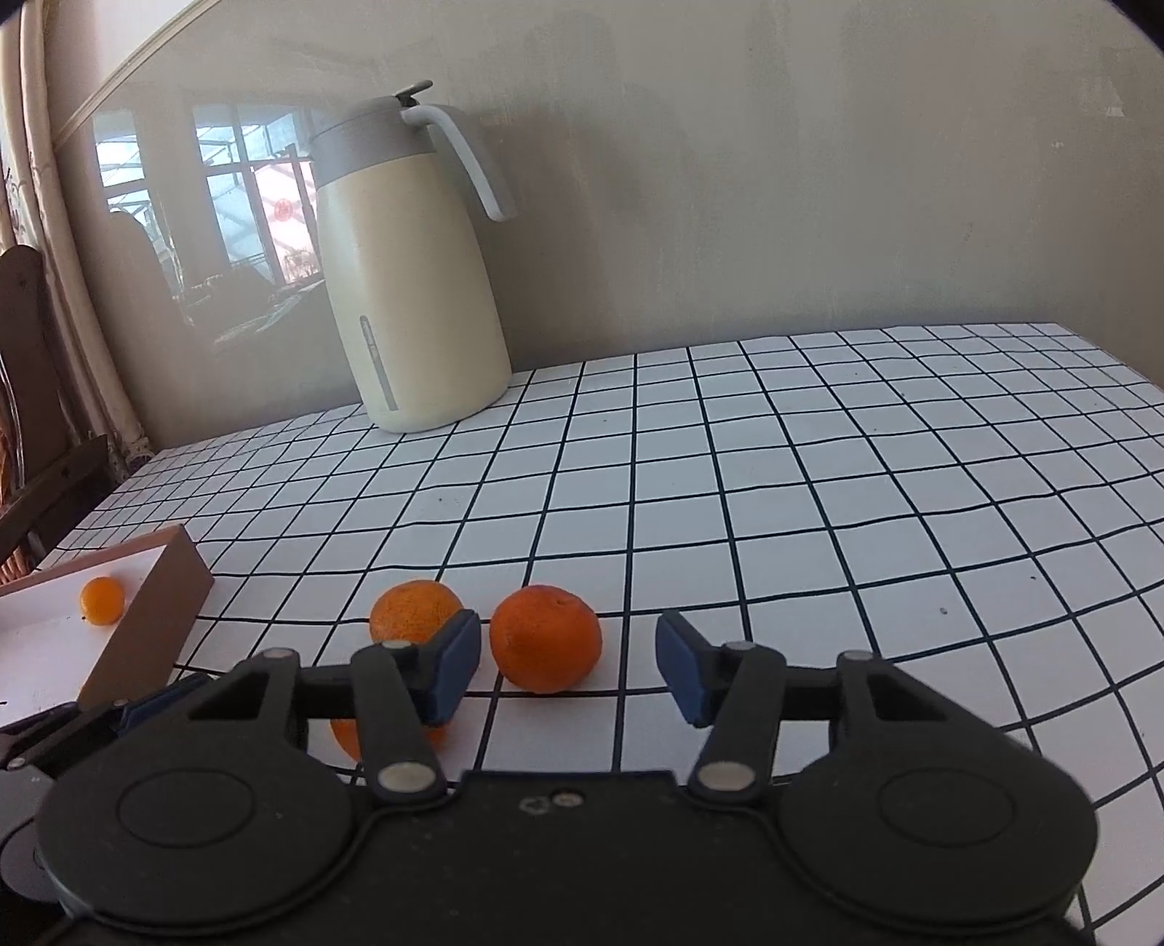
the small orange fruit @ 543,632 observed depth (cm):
17
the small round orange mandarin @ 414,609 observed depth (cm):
19
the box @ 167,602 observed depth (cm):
24
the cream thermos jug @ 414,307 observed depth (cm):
37
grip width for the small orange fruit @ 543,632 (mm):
38
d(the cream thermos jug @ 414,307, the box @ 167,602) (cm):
27
